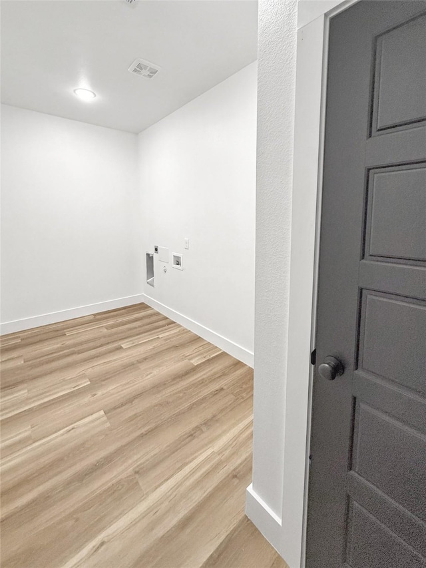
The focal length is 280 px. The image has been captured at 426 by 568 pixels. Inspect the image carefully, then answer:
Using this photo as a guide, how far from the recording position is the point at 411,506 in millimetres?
736

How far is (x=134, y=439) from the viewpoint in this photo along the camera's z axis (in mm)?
1791

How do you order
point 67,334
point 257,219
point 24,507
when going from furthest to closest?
point 67,334 → point 24,507 → point 257,219

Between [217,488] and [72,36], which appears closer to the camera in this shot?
[217,488]

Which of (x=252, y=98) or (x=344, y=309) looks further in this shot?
(x=252, y=98)

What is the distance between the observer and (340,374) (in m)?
0.84

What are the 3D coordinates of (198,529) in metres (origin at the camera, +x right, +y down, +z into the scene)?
(-0.07, 1.10, 1.26)

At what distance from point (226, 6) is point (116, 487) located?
2.77 meters

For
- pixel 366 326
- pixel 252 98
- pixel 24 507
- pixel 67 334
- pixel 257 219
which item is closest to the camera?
pixel 366 326

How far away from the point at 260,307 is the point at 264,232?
283mm

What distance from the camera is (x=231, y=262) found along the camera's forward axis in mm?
2705

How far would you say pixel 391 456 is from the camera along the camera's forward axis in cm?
76

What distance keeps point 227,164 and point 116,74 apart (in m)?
1.19

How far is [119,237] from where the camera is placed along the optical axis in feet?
13.7

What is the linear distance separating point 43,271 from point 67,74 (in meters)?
2.20

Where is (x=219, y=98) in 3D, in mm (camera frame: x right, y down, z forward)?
(65, -1708, 2596)

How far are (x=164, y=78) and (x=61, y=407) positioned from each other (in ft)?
9.30

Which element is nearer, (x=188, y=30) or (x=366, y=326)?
(x=366, y=326)

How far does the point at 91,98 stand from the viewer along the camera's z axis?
2893 mm

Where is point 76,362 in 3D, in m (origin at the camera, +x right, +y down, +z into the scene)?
(-1.33, 0.76, 2.73)

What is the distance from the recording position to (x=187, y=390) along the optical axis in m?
2.28

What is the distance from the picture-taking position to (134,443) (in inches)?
69.2

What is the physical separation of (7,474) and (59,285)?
2.57m
